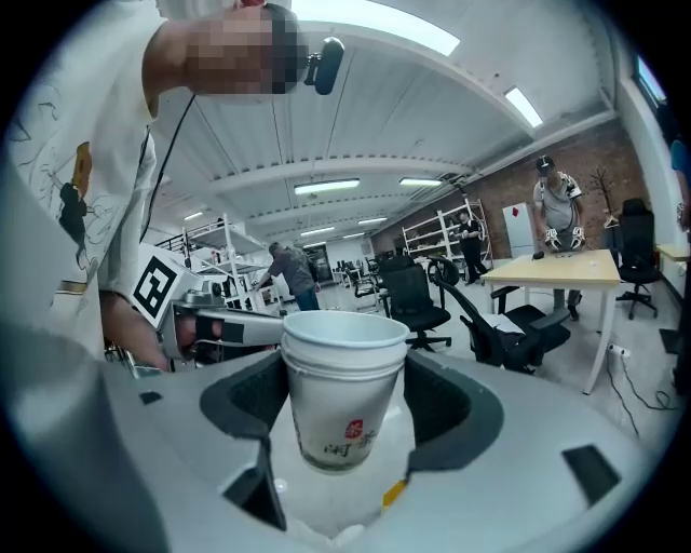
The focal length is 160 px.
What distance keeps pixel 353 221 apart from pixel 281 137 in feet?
12.794

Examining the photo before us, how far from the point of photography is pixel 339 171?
252.9cm

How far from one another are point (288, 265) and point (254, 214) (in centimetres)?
271.0

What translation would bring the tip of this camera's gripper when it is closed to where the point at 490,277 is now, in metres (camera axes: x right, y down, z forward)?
(1.164, -0.030, 0.931)

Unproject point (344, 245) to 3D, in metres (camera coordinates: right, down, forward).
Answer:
(0.009, -1.025, 5.810)

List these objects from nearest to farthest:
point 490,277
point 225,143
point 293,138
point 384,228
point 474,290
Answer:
1. point 490,277
2. point 225,143
3. point 293,138
4. point 474,290
5. point 384,228

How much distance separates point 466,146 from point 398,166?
159.7 cm

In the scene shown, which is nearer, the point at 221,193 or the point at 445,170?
the point at 221,193

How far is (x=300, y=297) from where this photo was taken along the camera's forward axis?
7.504 ft

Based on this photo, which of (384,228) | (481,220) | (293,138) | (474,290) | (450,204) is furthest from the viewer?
(384,228)

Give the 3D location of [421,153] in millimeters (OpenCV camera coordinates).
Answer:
(1538, -2407, 2647)

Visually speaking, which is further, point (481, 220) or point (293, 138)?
point (481, 220)

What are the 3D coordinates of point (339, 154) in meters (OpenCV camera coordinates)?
(-0.086, -1.999, 2.377)

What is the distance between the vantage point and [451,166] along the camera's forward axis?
3.075 metres

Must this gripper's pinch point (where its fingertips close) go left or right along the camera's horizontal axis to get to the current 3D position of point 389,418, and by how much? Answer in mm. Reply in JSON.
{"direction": "right", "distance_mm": 316}

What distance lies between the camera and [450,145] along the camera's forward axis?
2352 millimetres

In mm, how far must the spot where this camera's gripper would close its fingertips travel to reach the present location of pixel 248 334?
105

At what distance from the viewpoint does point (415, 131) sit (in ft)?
6.462

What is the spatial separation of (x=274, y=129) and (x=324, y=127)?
2.102 ft

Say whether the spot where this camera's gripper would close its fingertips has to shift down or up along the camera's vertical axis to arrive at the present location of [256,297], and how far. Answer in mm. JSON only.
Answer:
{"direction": "down", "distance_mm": 476}

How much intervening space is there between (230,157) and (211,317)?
107.07 inches

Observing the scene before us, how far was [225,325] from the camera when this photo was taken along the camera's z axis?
0.145 m

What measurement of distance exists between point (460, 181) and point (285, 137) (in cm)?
435.6

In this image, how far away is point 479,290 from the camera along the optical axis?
2718 mm

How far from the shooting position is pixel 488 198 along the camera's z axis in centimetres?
313.5

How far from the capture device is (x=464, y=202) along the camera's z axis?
12.217 ft

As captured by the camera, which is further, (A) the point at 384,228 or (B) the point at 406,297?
(A) the point at 384,228
